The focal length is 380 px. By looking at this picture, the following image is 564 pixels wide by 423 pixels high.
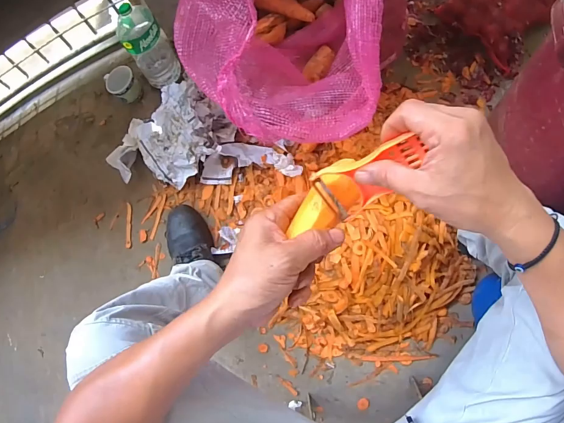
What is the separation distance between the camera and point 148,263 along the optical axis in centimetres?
90.4

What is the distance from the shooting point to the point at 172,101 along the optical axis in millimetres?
834

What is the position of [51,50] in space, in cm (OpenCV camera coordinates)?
(-84.7, -54.2, 106.3)

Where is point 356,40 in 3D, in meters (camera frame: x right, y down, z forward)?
(0.111, -0.265, 0.530)

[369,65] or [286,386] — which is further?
[286,386]

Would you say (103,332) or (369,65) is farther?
(369,65)

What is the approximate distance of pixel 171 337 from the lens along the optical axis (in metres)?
0.30

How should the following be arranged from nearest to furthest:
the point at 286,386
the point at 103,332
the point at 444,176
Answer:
the point at 444,176 < the point at 103,332 < the point at 286,386

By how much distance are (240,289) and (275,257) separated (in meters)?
0.04

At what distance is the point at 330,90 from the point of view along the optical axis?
0.60m

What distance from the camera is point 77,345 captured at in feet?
1.20

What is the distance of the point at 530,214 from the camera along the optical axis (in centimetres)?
24.2

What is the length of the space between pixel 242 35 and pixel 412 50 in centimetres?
61.4

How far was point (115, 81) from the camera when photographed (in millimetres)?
917

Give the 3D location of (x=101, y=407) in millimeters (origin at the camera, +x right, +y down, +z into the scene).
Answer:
(-167, 177, 276)

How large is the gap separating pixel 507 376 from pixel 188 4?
671 mm

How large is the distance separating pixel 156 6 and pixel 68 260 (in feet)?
2.41

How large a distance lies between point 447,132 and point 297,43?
0.47 metres

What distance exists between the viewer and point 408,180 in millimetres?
269

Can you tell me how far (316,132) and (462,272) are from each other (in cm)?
49.3

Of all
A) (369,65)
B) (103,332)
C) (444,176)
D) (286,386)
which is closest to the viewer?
(444,176)

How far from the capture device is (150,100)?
0.99 meters
